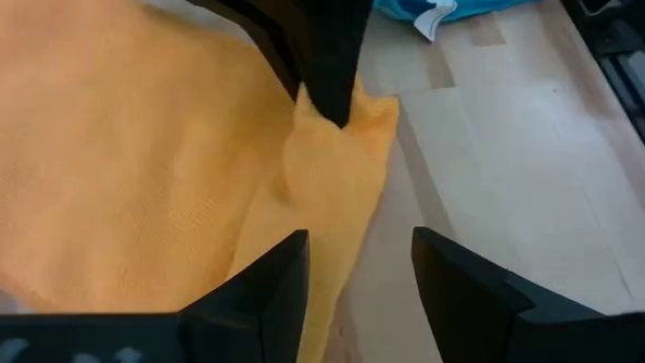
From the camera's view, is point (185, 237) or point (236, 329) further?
point (185, 237)

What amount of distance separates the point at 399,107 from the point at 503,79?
7.0 cm

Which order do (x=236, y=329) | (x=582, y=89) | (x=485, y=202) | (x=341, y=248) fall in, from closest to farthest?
(x=236, y=329)
(x=341, y=248)
(x=485, y=202)
(x=582, y=89)

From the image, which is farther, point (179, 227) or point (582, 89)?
point (582, 89)

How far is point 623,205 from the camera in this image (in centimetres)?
18.2

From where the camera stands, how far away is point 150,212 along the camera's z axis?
0.157 meters

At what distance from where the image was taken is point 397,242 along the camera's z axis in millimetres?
165

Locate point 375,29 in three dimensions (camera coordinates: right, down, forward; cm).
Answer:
(3.2, -9.2, 21.3)

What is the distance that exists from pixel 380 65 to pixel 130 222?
0.502ft

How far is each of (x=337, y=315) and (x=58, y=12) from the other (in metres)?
0.222

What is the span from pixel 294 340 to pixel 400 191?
4.26 inches

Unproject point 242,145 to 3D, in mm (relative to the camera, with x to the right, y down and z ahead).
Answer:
(-39, -18, 173)

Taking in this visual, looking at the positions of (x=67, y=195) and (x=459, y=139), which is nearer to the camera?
(x=67, y=195)

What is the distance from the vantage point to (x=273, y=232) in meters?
0.150

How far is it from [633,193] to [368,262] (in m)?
0.152

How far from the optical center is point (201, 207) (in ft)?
0.521

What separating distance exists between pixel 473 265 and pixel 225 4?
13.6 centimetres

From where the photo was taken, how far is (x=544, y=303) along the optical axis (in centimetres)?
6.0

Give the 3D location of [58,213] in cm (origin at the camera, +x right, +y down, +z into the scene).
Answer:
(-11.7, 1.4, 15.6)

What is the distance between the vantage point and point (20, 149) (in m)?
0.166

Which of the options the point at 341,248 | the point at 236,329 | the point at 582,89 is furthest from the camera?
the point at 582,89

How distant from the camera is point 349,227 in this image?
152 mm

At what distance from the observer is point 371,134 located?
17.6cm
